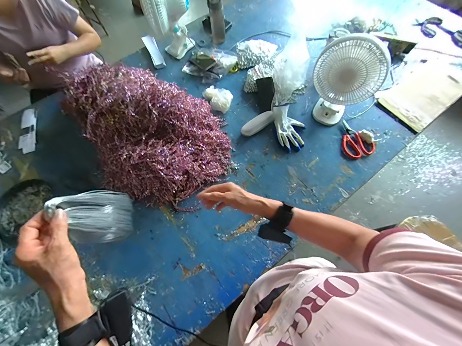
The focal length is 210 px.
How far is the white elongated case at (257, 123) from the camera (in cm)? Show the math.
Edge pixels: (241, 133), (273, 112)
Physical span ≈ 16.1 cm
Apparent span = √((273 − 241)² + (133 − 112)²) = 38 px
Depth = focal length × physical span / apparent span = 210 × 16.1 / 38 = 89.0 cm
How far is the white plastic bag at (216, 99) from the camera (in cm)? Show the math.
Edge pixels: (202, 93), (231, 103)
Physical span ≈ 13.6 cm
Apparent span = √((231 − 202)² + (103 − 93)²) = 31 px
Depth = focal length × physical span / apparent span = 210 × 13.6 / 31 = 92.1 cm
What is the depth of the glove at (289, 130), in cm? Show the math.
Edge pixels: (279, 106), (289, 150)
Physical span ≈ 18.8 cm
Apparent span = √((289 − 279)² + (150 − 106)²) = 45 px
Depth = focal length × physical span / apparent span = 210 × 18.8 / 45 = 87.7 cm
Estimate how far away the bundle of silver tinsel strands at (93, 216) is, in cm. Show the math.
Edge pixels: (43, 210), (133, 210)
Physical span ≈ 17.0 cm
Apparent span = 133 − 43 = 90 px
Depth = focal length × physical span / apparent span = 210 × 17.0 / 90 = 39.7 cm
